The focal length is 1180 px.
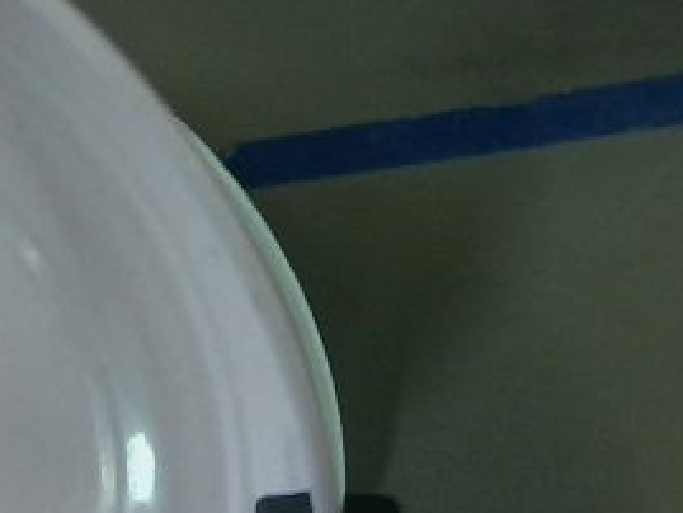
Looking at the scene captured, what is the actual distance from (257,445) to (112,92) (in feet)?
0.183

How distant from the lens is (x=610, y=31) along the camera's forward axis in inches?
8.75

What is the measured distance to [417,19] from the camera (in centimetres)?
22.3

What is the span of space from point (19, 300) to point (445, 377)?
0.318 feet

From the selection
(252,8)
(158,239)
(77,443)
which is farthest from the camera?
(252,8)

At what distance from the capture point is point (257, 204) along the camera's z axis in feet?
0.772

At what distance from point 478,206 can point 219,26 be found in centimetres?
6.2

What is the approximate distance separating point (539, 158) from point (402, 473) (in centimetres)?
7.2

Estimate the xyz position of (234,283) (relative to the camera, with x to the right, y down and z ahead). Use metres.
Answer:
(-0.015, 0.004, 0.165)

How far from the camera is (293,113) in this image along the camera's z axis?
0.751 ft

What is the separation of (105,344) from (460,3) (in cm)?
9.4

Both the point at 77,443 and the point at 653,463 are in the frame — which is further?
the point at 653,463

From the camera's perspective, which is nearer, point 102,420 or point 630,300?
point 102,420

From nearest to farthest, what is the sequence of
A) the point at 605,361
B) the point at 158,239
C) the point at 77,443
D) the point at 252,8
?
the point at 158,239
the point at 77,443
the point at 252,8
the point at 605,361

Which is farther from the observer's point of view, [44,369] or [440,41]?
[440,41]

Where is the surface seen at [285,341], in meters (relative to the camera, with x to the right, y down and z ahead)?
(-0.008, 0.012, 0.166)

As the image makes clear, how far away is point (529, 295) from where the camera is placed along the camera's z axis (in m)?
0.239

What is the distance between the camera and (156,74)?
0.746ft

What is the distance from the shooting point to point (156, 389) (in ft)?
0.598

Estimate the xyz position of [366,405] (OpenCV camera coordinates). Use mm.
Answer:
(5, 30, 248)

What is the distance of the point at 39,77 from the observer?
0.163 m

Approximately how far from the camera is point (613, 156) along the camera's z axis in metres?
0.230

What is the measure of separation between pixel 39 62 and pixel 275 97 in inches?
2.86
